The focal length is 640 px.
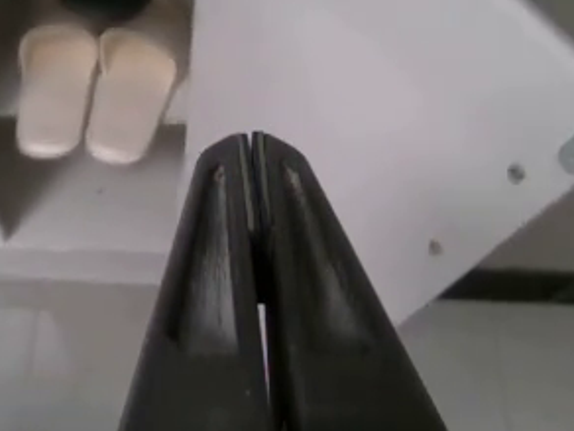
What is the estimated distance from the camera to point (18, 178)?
0.874 meters

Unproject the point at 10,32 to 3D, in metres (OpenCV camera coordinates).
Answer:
(-0.323, -0.214, 0.704)

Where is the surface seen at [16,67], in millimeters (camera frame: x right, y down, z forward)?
(-311, -169, 695)

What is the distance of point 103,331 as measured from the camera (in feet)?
3.059

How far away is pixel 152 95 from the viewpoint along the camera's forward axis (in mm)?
682

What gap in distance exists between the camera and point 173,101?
0.694 m

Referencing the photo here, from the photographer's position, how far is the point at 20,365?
904 mm

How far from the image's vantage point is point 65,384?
0.905 m

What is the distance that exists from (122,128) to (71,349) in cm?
40.9

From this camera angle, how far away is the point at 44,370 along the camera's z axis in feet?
2.978

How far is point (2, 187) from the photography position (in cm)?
86.2

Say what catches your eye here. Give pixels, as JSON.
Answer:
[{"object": "white slippers", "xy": [95, 89]}, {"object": "open door", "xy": [368, 95]}]
